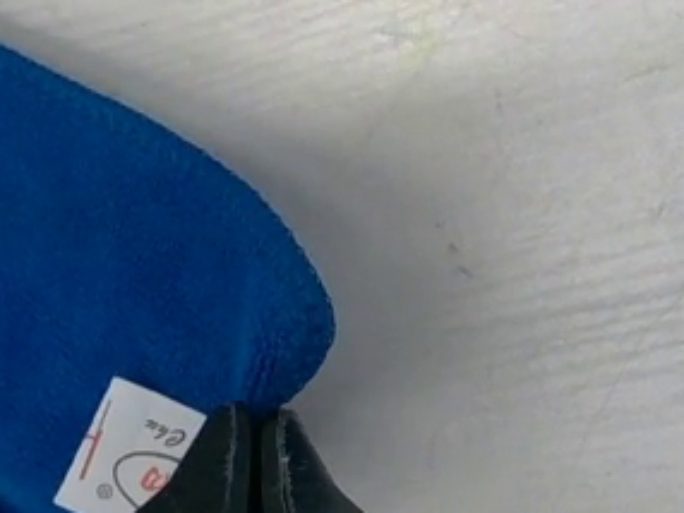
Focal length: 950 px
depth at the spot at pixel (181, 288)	187 mm.
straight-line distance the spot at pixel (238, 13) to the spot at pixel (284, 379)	71 mm.
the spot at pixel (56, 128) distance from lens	185 mm.
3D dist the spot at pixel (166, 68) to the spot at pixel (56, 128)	25 mm.
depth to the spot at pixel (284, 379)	165 mm.
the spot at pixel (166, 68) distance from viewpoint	186 mm.
